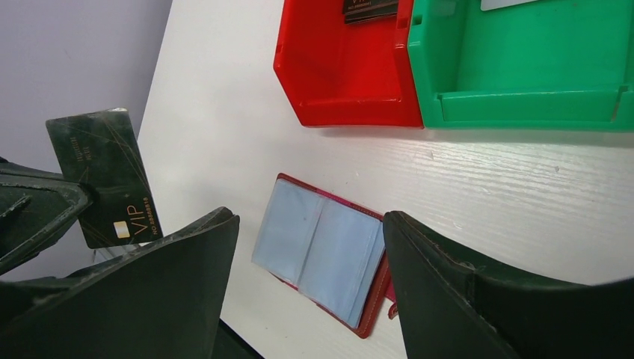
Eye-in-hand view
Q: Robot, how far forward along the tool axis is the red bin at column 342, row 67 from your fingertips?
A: 21.2 centimetres
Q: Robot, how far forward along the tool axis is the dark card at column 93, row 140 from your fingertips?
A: 5.9 centimetres
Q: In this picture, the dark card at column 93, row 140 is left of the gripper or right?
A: left
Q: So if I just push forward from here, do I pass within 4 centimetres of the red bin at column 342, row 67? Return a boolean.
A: false
